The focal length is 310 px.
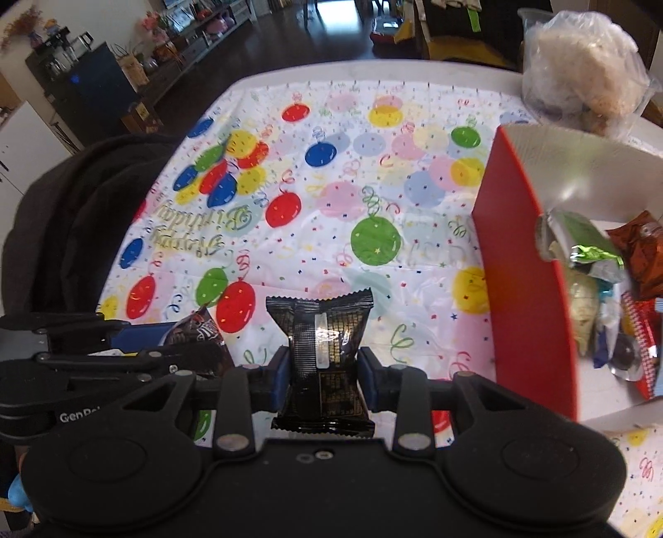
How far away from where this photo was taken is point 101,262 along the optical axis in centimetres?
35.5

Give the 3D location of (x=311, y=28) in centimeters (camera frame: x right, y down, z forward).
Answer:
(-14.8, -253.5, 230.7)

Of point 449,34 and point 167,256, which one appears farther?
point 449,34

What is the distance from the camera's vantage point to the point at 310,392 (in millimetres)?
121

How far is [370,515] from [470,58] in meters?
1.898

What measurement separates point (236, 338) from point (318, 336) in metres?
0.144

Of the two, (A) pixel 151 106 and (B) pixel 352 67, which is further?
(A) pixel 151 106

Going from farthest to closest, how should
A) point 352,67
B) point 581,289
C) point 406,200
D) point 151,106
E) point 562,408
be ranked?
point 151,106 → point 352,67 → point 406,200 → point 581,289 → point 562,408

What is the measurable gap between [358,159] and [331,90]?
169 mm

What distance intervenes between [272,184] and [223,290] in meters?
0.129

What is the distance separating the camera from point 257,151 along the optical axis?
0.354 m

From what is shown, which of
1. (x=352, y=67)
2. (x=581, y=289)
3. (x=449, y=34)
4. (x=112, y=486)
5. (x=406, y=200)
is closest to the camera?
(x=112, y=486)

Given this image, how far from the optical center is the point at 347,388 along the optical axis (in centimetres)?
12.1

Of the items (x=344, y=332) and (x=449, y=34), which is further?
(x=449, y=34)

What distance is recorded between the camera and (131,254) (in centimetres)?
32.1

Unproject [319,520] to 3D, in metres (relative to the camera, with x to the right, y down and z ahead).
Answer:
(-0.001, 0.037, 0.037)

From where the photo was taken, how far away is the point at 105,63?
1.211 metres

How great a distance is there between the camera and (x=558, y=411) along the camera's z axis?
0.105 m

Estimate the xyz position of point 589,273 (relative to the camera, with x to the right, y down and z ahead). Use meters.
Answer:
(0.178, -0.006, 0.153)

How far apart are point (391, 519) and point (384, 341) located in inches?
7.63

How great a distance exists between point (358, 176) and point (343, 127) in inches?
3.69

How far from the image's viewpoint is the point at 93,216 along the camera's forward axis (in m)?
0.346

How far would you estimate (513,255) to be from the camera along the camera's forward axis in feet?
0.571
